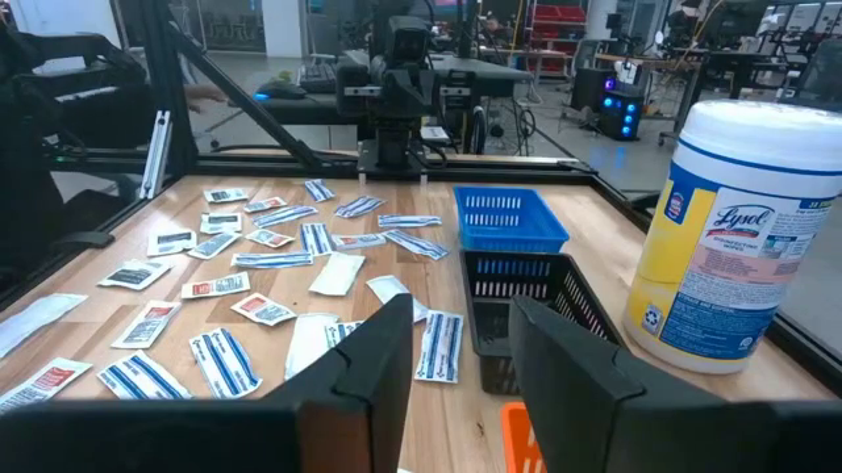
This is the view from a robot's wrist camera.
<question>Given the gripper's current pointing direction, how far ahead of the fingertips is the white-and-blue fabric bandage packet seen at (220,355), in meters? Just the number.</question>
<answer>0.197</answer>
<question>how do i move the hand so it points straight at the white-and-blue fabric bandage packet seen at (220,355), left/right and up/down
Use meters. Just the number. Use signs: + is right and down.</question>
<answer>(-0.176, +0.156)</answer>
